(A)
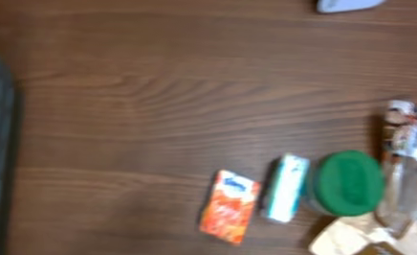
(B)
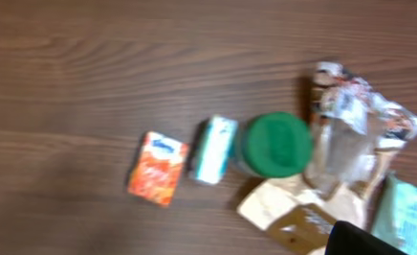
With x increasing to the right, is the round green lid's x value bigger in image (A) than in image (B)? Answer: yes
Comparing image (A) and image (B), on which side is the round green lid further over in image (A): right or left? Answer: right
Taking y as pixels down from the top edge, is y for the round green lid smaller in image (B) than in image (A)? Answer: yes
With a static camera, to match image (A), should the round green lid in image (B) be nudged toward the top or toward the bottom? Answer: toward the bottom
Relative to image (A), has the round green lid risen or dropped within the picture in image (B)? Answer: risen
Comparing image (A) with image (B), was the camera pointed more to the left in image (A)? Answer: yes
